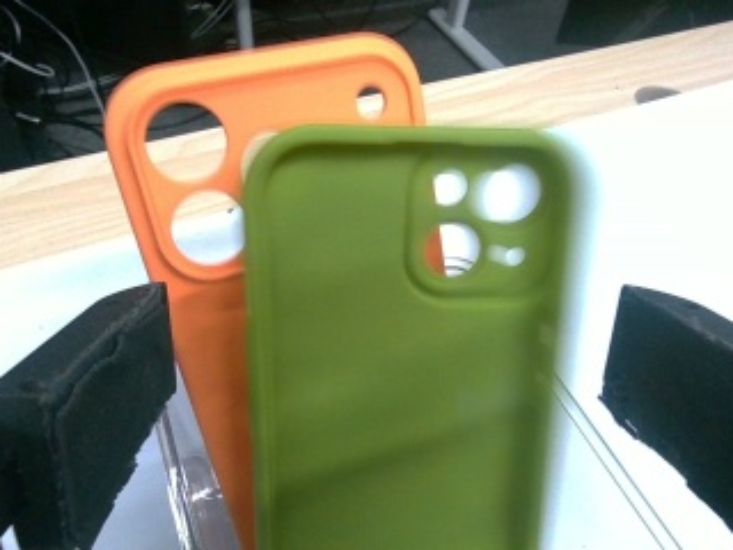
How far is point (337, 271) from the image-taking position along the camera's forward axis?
0.11m

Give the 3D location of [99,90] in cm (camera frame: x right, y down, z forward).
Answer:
(-74.8, -51.7, 135.6)

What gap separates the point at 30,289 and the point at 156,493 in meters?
0.12

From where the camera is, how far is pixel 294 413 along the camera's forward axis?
0.380 ft

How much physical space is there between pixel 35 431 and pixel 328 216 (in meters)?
0.07

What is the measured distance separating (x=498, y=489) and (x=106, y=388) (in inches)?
4.04

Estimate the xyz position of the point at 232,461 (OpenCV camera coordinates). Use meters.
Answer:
(-0.035, 0.049, 0.130)

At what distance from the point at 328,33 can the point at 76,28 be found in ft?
2.59

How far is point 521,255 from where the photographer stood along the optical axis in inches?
4.58

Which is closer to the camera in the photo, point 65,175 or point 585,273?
point 585,273

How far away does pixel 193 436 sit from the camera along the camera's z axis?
191mm

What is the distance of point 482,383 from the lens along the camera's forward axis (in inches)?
4.83

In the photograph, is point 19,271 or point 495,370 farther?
point 19,271

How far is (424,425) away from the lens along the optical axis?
4.85 inches

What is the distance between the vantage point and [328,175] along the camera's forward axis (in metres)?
0.10

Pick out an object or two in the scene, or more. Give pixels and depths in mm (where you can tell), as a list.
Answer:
- olive-green soft phone case [397,354]: 118 mm
- orange soft phone case [205,173]

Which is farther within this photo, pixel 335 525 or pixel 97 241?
pixel 97 241

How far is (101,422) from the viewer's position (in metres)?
0.07
